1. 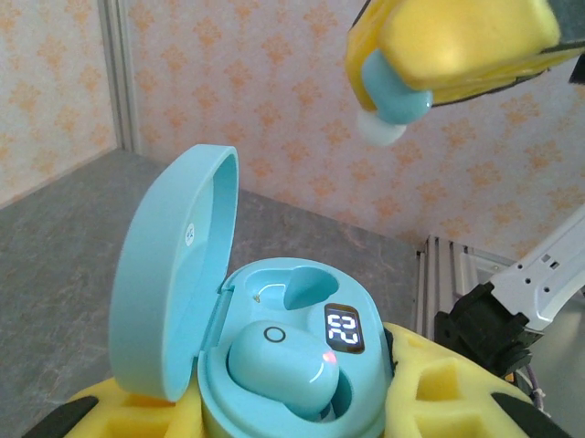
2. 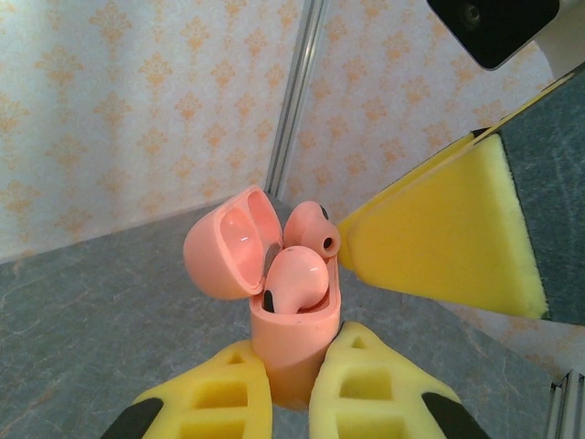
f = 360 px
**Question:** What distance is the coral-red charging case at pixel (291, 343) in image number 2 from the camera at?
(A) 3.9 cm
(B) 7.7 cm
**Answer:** (B) 7.7 cm

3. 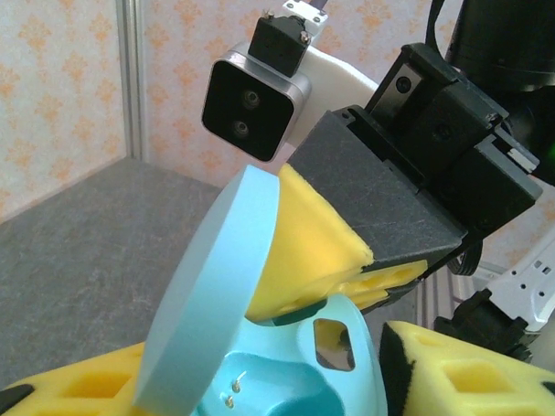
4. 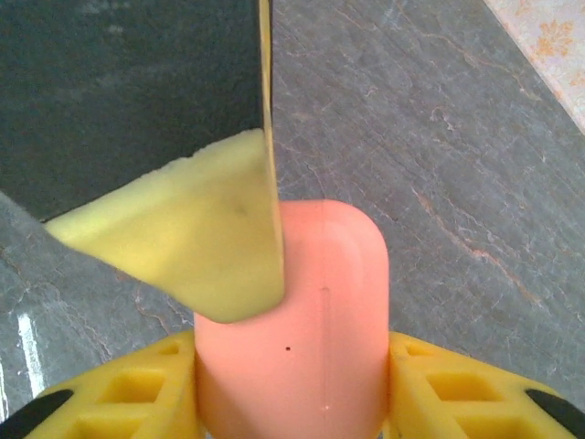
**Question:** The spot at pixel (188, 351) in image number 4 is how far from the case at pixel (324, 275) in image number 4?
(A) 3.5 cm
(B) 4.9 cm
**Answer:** (A) 3.5 cm

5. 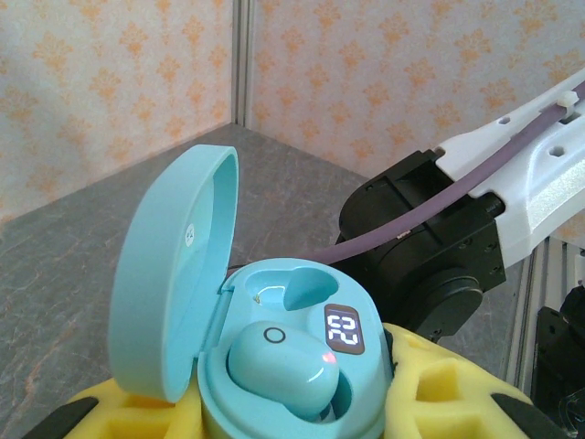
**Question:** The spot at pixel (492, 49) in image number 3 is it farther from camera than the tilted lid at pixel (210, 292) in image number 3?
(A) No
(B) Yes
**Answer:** (B) Yes

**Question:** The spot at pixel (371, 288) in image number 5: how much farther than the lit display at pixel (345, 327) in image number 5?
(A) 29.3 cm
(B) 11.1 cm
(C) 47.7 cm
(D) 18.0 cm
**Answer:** (B) 11.1 cm

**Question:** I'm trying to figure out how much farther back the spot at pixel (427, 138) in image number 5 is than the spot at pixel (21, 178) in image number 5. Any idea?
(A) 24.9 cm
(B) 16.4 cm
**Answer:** (B) 16.4 cm

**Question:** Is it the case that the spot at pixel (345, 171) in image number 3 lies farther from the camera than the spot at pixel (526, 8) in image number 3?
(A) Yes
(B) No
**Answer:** (B) No

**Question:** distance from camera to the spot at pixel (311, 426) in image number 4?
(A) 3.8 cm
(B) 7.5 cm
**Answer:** (B) 7.5 cm

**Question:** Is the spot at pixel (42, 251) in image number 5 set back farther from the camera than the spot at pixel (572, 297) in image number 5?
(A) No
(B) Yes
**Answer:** (B) Yes

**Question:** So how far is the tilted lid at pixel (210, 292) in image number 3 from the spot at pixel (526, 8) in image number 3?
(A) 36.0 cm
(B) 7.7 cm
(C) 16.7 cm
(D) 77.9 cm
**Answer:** (C) 16.7 cm

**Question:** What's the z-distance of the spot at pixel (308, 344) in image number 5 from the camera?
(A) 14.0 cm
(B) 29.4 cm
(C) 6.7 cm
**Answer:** (C) 6.7 cm

